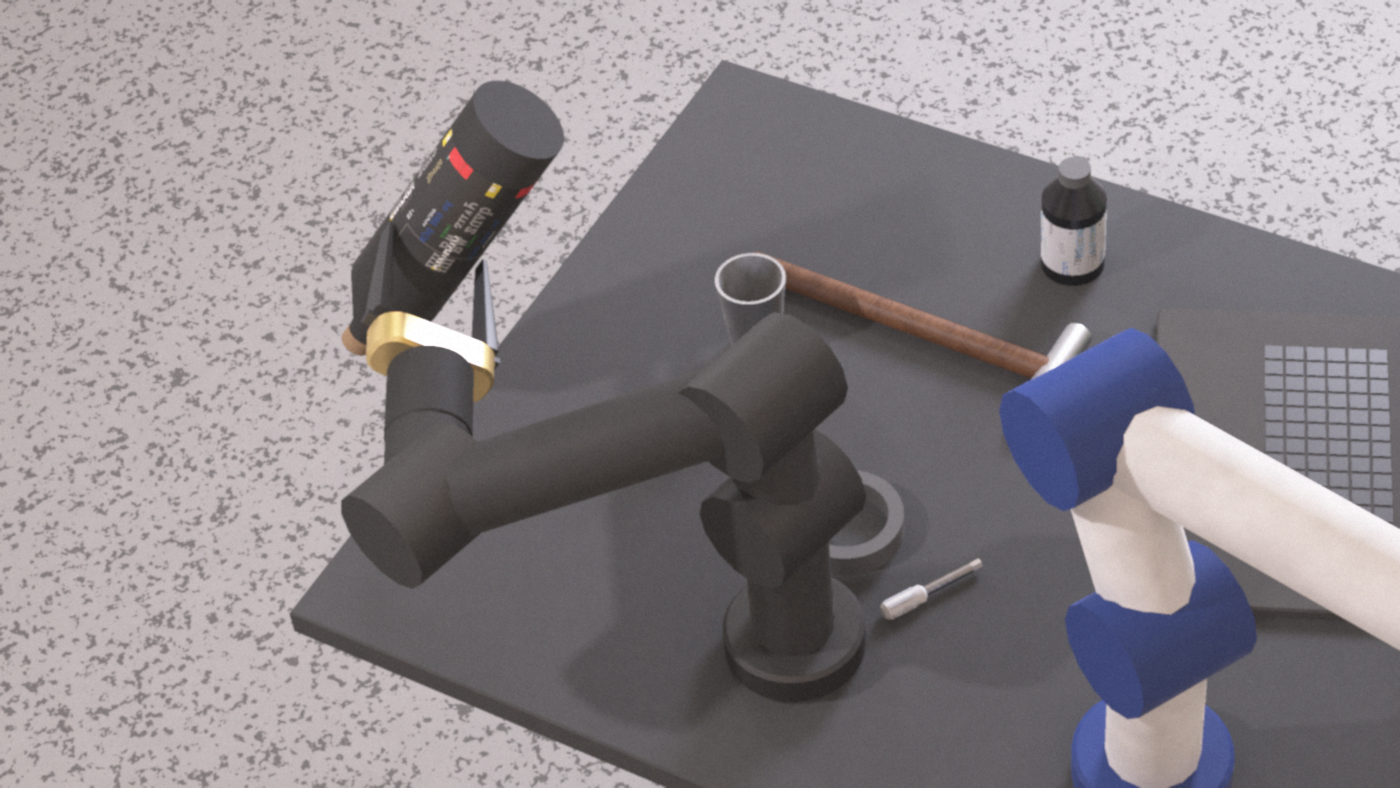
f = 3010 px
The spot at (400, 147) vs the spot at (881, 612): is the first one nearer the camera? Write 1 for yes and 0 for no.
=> 0
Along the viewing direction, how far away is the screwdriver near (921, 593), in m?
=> 2.64 m
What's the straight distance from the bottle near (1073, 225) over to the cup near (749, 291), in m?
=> 0.31 m
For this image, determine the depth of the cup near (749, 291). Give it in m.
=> 2.85 m
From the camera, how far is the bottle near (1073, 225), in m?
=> 2.83 m
